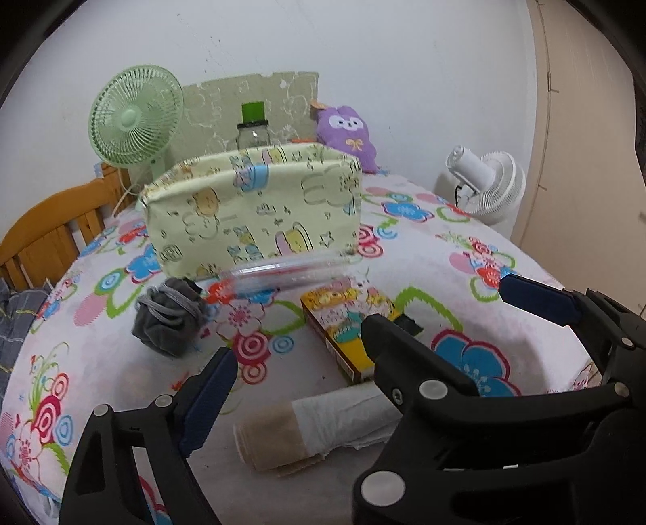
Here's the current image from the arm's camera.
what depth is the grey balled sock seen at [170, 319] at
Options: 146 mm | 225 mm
146 mm
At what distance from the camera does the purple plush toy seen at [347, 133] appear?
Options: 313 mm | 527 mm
527 mm
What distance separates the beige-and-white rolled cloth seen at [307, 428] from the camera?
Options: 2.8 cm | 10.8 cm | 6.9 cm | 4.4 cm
10.8 cm
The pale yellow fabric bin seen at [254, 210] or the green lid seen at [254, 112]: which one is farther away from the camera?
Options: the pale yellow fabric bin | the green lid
the green lid
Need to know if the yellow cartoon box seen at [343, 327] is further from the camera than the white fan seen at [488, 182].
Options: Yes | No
No
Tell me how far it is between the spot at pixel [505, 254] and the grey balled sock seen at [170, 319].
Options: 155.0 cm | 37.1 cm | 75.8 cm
37.1 cm
